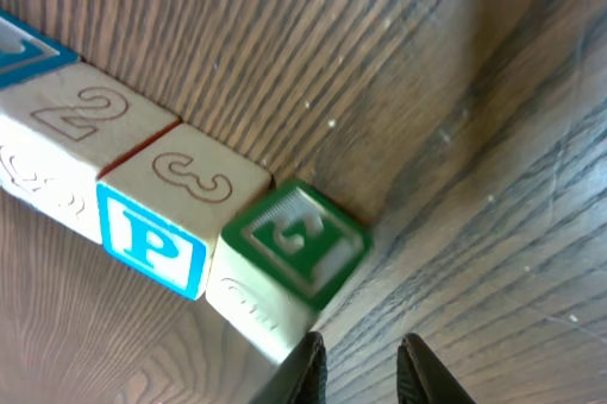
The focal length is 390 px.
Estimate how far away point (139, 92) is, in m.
0.108
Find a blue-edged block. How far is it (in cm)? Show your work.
Position in the image: (161, 250)
Endpoints: (100, 214), (202, 275)
Apparent span = √((202 − 100)² + (275 − 214)²) = 119 px
Real span ≈ 3.0 cm
Depth = focal length × real span ÷ apparent span = 390 × 3.0 ÷ 119 = 9.8 cm
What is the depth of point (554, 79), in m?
0.071
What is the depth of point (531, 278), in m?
0.102
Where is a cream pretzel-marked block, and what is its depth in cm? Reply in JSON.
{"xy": [174, 194], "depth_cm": 9.5}
